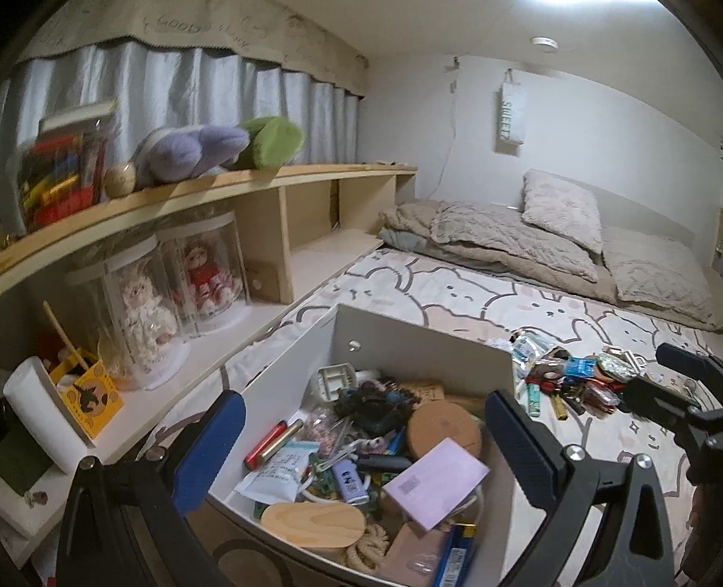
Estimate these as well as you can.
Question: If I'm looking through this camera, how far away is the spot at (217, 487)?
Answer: roughly 8.2 inches

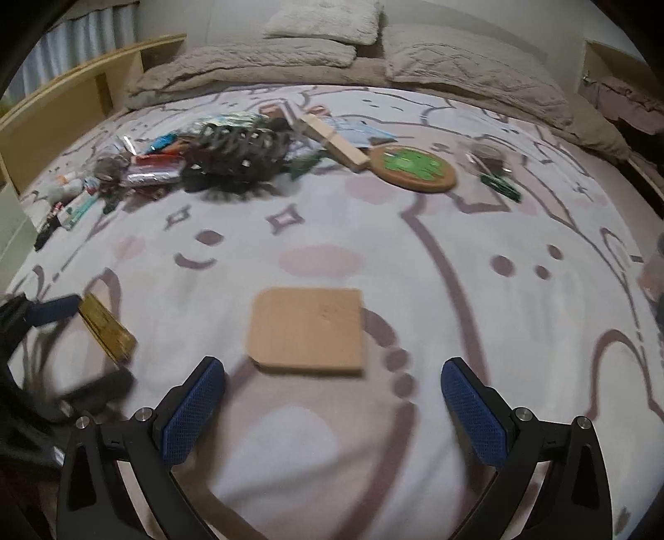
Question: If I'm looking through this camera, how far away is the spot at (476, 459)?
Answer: roughly 3.2 inches

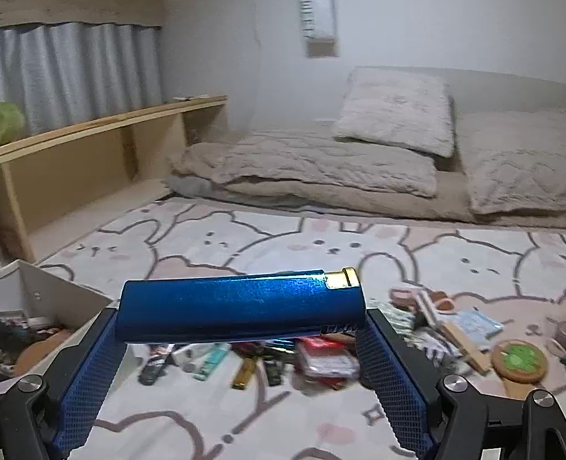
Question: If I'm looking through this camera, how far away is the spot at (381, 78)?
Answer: roughly 41.7 inches

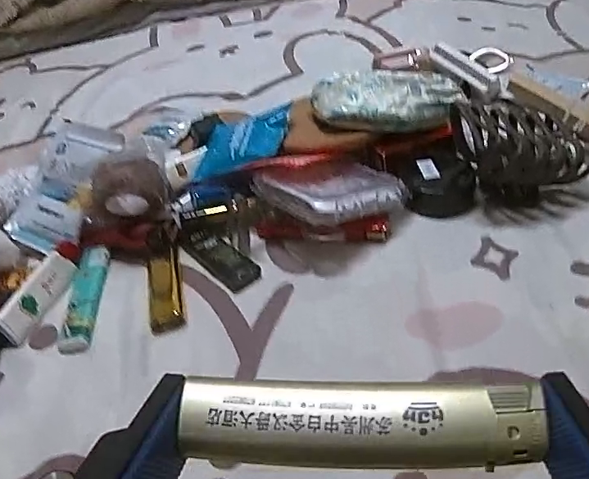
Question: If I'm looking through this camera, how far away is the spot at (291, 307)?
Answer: roughly 10.0 inches

